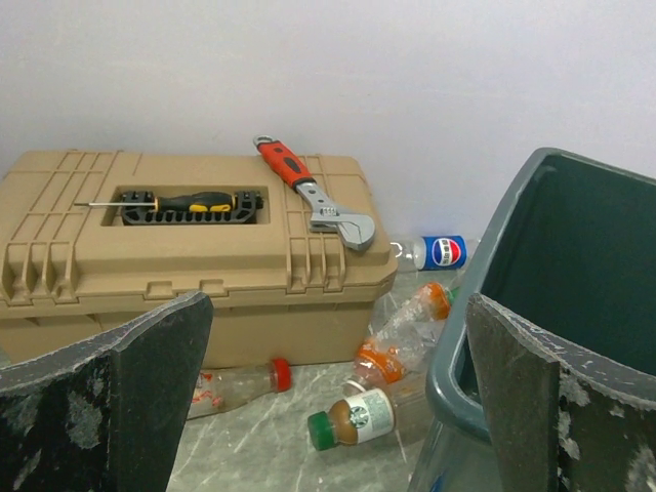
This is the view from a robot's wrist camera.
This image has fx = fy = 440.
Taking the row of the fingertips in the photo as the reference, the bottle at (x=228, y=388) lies below it.
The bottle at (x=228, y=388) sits 41.7cm from the gripper's fingertips.
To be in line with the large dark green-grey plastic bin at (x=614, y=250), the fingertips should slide 24.9cm to the right.
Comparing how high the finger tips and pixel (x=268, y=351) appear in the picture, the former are higher.
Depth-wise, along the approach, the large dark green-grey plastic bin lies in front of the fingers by 18.3cm.
